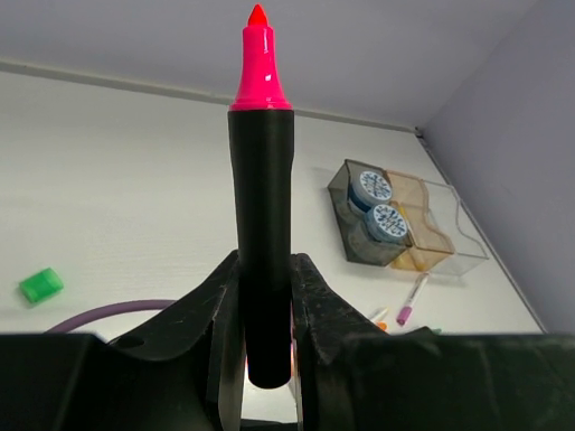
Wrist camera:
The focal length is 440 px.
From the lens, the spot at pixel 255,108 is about 4.0 inches away.
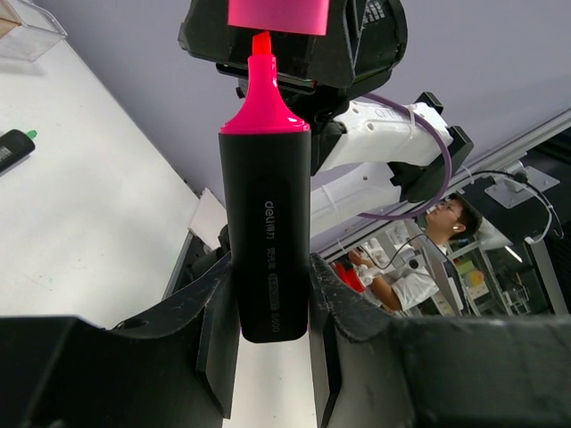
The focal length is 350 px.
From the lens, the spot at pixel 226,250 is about 19.6 inches away.
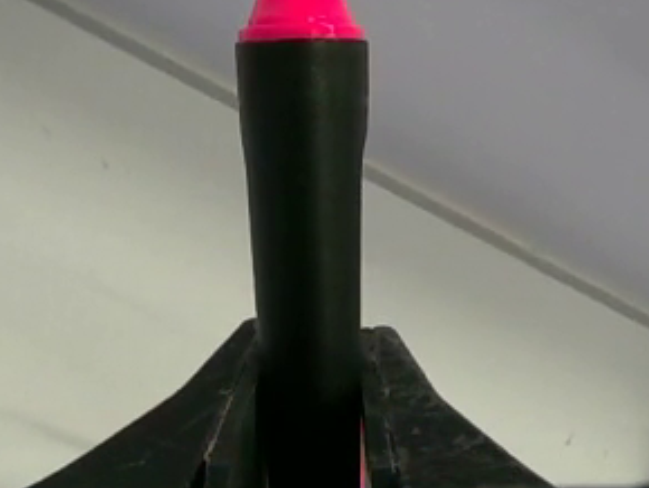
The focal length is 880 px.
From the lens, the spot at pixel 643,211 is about 34.1 inches away.
